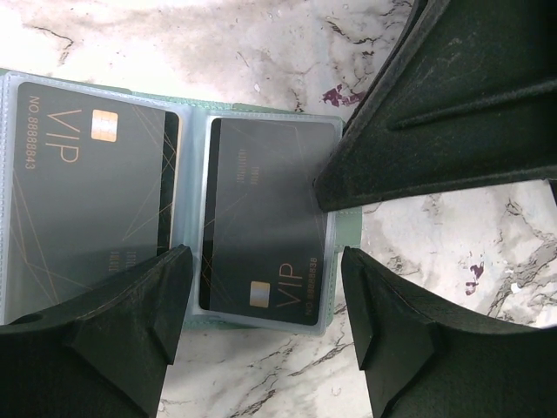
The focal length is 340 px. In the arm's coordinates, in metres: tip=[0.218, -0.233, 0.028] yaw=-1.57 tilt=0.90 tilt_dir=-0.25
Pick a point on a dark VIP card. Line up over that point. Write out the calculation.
Dark VIP card: pixel (265, 224)
Where the gripper would land: (264, 255)
Error right in the picture ~ 0.001 m
Error up in the picture ~ 0.014 m
Picture right, in the arm's axes = (cos(yaw), sin(yaw)) = (cos(-1.57), sin(-1.57)) = (0.001, -1.000)
Picture up, in the arm's axes = (-sin(yaw), cos(yaw)) = (1.000, 0.001)
Move = error right * picture right + error up * picture up = 0.001 * (0.001, -1.000) + 0.014 * (1.000, 0.001) = (0.014, -0.001) m
New position = tip + move = (0.218, -0.233) + (0.014, -0.001) = (0.232, -0.234) m
Distance to move = sqrt(0.014**2 + (-0.001)**2) = 0.014 m
Lined up to begin with (within 0.02 m)? 0.014 < 0.02, so yes
